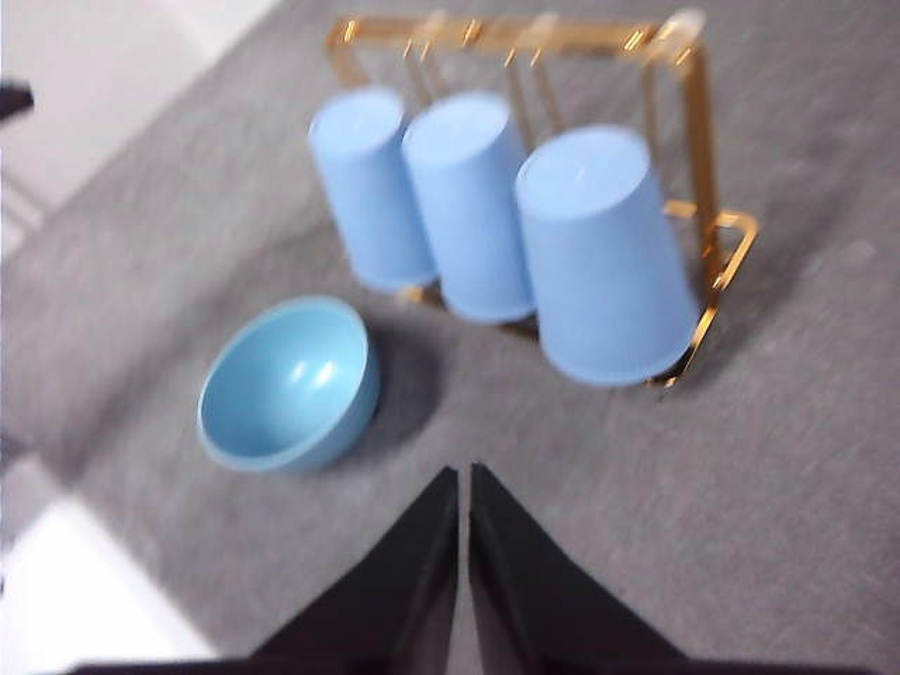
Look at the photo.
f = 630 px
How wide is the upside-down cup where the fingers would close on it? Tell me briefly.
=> The width of the upside-down cup is 6.7 centimetres.
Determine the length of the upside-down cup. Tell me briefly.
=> The true length of the upside-down cup, not its pixel size, is 12.7 centimetres.
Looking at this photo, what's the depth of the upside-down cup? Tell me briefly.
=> The estimated depth of the upside-down cup from the camera is 26.5 centimetres.
